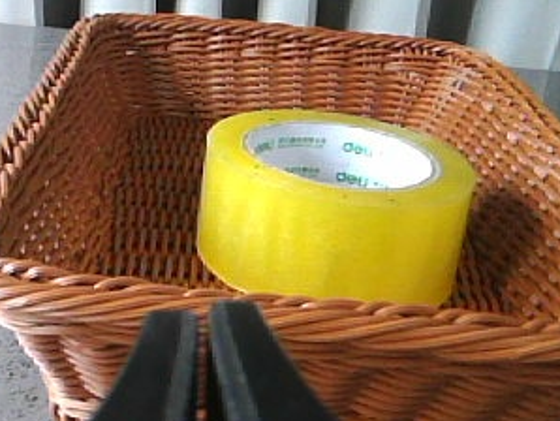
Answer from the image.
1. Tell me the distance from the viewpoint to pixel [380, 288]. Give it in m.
Its depth is about 0.340 m.
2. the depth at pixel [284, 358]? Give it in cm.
Estimated at 9.6 cm.
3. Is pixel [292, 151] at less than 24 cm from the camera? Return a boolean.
False
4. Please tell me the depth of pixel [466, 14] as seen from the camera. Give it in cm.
It's about 79.6 cm away.
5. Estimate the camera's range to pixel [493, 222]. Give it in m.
0.428 m from the camera.
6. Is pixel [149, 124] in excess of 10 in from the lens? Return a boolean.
True
